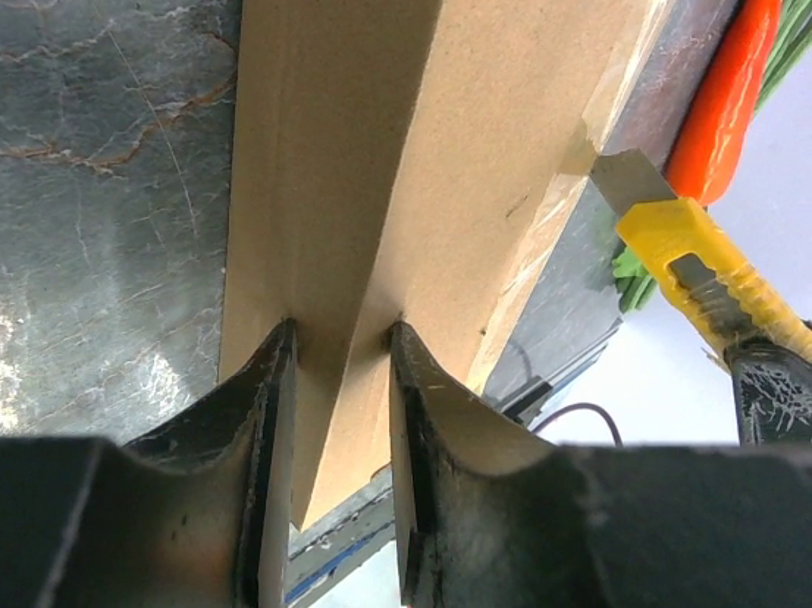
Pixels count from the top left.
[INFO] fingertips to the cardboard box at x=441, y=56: 81 millimeters
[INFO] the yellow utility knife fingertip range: 97 millimeters
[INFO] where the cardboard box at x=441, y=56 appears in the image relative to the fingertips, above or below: above
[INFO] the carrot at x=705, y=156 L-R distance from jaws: 252 millimeters right
